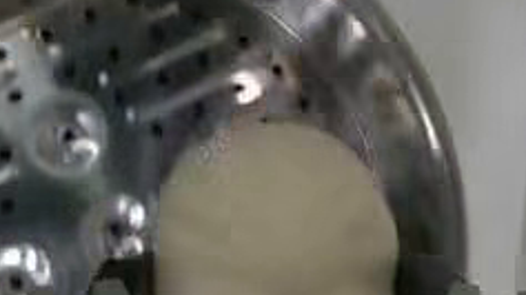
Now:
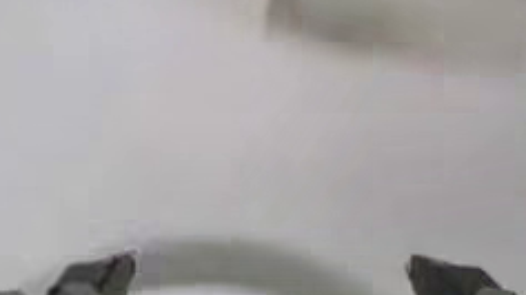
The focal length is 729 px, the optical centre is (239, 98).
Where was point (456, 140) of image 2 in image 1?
out of view
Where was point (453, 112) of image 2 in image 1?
out of view
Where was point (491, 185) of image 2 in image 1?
out of view
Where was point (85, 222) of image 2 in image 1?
out of view
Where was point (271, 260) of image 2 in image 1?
out of view
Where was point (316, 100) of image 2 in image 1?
out of view
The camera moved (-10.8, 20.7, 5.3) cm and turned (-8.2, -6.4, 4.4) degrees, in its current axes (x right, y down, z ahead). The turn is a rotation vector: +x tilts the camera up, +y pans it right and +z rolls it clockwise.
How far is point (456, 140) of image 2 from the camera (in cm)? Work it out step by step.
Same point in image 1: out of view, so can't triangulate
Depth: about 43.1 cm
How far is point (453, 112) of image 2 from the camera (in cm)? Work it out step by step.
Same point in image 1: out of view, so can't triangulate
Depth: about 43.3 cm
